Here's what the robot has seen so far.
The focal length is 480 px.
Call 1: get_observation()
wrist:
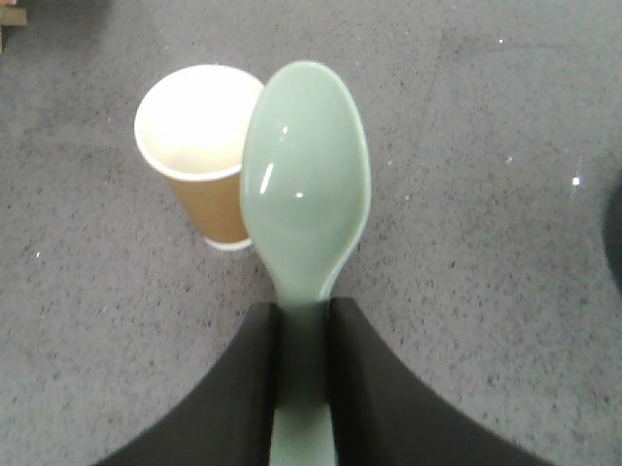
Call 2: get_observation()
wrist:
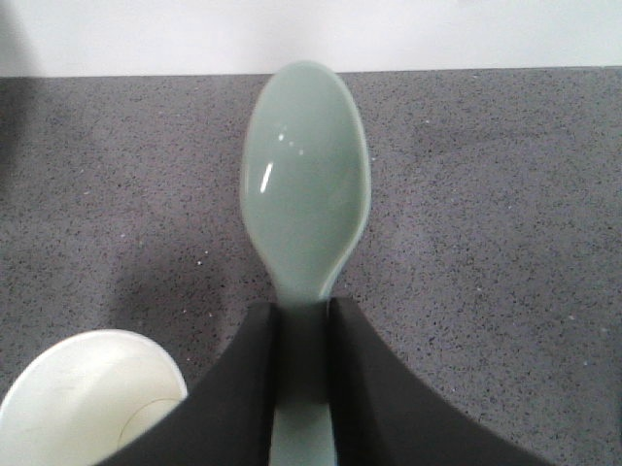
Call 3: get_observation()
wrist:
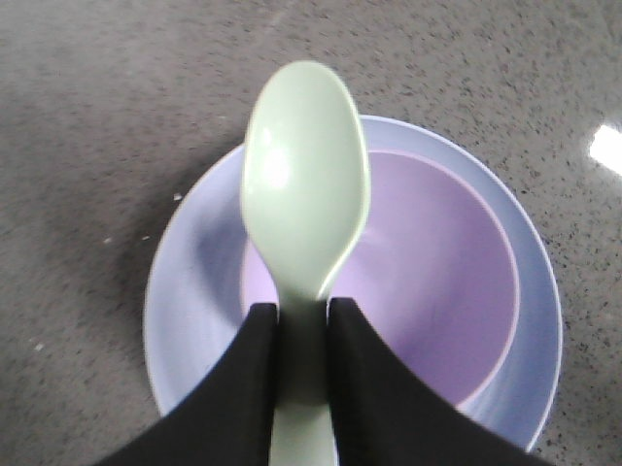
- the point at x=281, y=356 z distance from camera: 11.1 cm.
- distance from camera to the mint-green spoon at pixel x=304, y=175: 12.8 cm.
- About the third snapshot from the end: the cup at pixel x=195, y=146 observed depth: 35.3 cm.
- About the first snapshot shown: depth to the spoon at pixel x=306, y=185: 13.4 cm.
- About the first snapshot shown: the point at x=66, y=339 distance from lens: 35.1 cm.
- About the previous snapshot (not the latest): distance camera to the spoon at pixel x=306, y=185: 13.7 cm.
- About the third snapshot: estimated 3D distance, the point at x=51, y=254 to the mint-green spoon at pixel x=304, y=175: 21.5 cm.
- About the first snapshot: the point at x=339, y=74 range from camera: 48.2 cm.
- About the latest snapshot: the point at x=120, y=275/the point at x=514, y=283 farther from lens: The point at x=120, y=275.
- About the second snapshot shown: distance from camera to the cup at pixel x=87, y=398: 26.5 cm.
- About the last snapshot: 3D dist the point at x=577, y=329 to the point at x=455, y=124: 14.6 cm.
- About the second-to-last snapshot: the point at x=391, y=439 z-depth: 6.4 cm.
